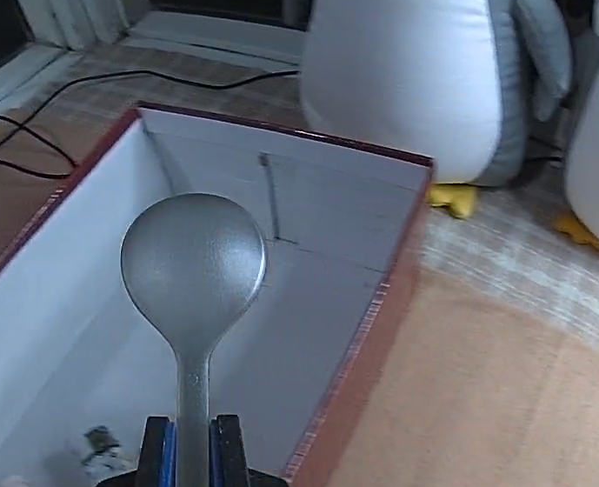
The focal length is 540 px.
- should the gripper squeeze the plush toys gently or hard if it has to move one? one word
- Gently
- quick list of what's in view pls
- Spoon, gripper jaws, open box, penguin-like plush toys, black cable, small item in the box
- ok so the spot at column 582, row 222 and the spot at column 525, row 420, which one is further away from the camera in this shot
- The spot at column 582, row 222
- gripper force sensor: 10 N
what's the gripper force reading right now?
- The gripper force sensor reads 10 N.
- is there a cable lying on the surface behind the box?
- Yes, a black one
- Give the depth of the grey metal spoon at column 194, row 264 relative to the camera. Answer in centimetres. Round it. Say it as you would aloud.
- Fourteen centimetres
